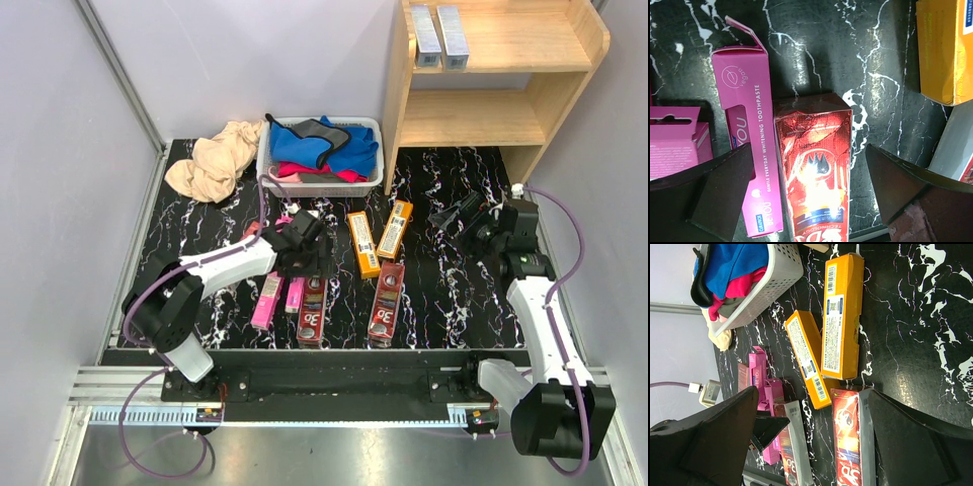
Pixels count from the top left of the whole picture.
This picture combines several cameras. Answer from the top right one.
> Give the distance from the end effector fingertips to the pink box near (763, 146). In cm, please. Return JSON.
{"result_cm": 3.4}
